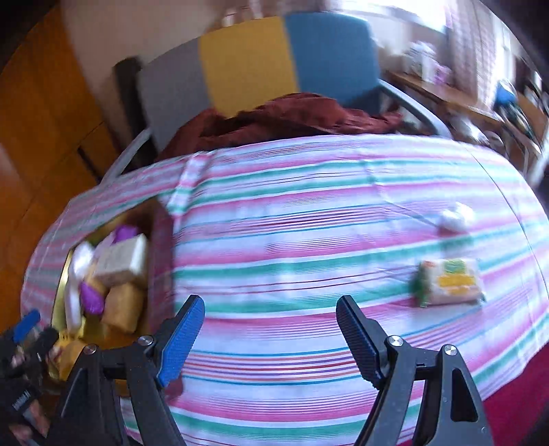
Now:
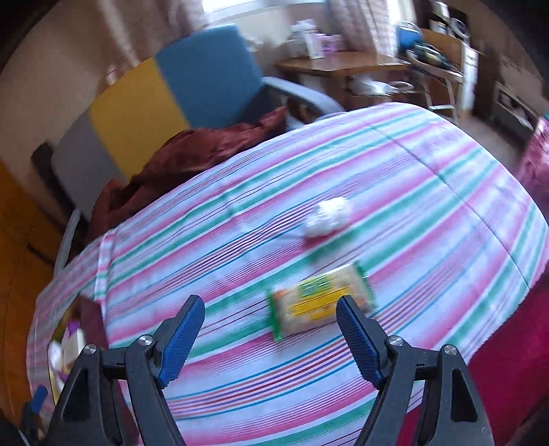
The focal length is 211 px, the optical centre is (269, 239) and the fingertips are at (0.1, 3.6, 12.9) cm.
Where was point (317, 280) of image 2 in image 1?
[455, 262]
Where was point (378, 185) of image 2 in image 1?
[485, 211]
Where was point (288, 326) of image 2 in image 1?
[432, 294]
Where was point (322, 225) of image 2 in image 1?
[456, 222]
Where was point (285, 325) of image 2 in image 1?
[430, 293]
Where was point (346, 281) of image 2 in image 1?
[472, 271]
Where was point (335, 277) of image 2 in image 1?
[466, 265]
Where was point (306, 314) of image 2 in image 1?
[446, 288]
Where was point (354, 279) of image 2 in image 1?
[476, 272]
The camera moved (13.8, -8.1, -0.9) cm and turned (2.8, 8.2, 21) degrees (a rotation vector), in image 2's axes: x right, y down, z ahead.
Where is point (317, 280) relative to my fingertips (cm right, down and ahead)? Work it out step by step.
Same point in image 1: (455, 262)
Lens distortion: too large to triangulate
Depth ~ 21.1 cm
Right of the camera = (x - centre x) * depth / focal length = (317 - 269) * 21.1 / 211 = 4.8 cm
Down from the camera = (y - centre y) * depth / focal length = (280 - 239) * 21.1 / 211 = 4.1 cm
Offset = (right, down, depth) - fingertips = (4.8, 4.1, 21.1) - (0.1, 3.6, 12.9) = (4.7, 0.5, 8.2) cm
Between the fingers? no
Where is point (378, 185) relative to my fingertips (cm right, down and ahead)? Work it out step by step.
Same point in image 1: (485, 211)
Lens distortion: too large to triangulate
Depth ~ 27.8 cm
Right of the camera ~ 16.2 cm
Down from the camera ~ -8.1 cm
Offset = (right, down, depth) - fingertips = (16.2, -8.1, 27.8) - (0.1, 3.6, 12.9) = (16.1, -11.7, 14.9) cm
Between the fingers? no
